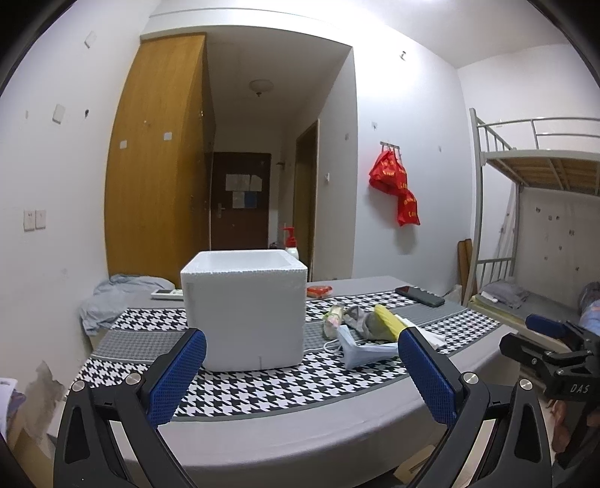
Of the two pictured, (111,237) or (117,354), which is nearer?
(117,354)

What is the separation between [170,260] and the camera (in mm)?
1421

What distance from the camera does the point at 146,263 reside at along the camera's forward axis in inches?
53.75

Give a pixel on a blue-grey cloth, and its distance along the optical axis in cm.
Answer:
[113,297], 103.9 cm

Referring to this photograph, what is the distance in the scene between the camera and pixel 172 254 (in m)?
1.416

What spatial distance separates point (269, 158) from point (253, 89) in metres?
1.655

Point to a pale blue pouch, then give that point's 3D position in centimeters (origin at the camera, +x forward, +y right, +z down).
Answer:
(366,351), at (32.4, 9.8, 13.7)

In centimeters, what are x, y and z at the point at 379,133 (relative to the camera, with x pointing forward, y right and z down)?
(156.4, 61.8, -102.2)

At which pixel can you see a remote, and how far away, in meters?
(167, 294), 0.576 meters

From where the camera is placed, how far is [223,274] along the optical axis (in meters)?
0.286

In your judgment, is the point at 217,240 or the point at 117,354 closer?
the point at 117,354

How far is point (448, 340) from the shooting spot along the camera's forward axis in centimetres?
40.3

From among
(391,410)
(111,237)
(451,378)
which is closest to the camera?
(451,378)

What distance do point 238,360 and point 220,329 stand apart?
59 mm

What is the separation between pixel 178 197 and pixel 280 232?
250.6 centimetres

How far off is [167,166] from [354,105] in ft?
4.832

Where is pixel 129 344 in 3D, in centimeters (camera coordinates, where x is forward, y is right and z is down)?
(33.6, -33.6, 16.2)

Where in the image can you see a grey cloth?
(360, 319)

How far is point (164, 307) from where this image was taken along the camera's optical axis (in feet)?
1.722

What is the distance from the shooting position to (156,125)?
117.2cm

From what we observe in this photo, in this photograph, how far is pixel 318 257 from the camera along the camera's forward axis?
7.746 feet

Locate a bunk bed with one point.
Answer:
(550, 165)

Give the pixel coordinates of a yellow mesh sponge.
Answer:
(388,323)
